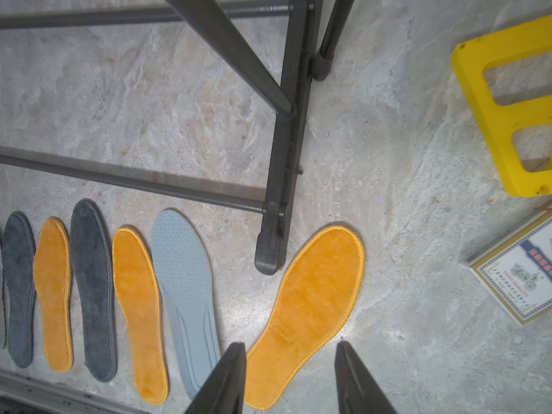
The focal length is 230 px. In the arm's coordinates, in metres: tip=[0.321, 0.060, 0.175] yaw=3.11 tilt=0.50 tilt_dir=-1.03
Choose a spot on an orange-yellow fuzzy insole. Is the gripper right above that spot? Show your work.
Orange-yellow fuzzy insole: pixel (135, 283)
Where the gripper would land: (330, 262)
Gap right in the image ~ -0.273 m
Gap up in the image ~ -0.049 m
Image right, in the arm's axes = (cos(yaw), sin(yaw)) = (cos(3.11), sin(3.11)) = (-1.000, 0.032)
Image up, in the arm's axes = (-sin(yaw), cos(yaw)) = (-0.032, -1.000)
Move = gap right * image right + gap up * image up = -0.273 * (-1.000, 0.032) + (-0.049) * (-0.032, -1.000) = (0.275, 0.040) m
Target = tip + move = (0.321, 0.060) + (0.275, 0.040) = (0.596, 0.100) m
Length of the move = sqrt(0.275**2 + 0.040**2) = 0.278 m
Lined up (within 0.02 m)? 0.278 >= 0.02, so no
